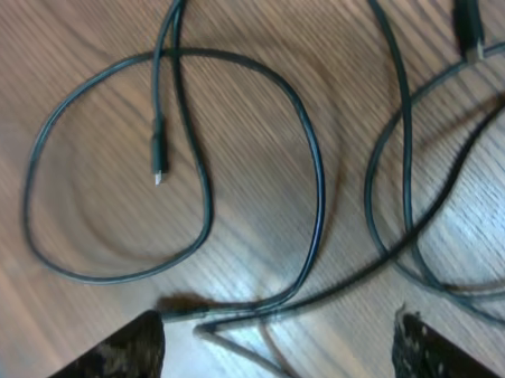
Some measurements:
Prompt: gap between jaw tips and the small plug @ (160, 158)? Round it.
Response: About 0.17 m.

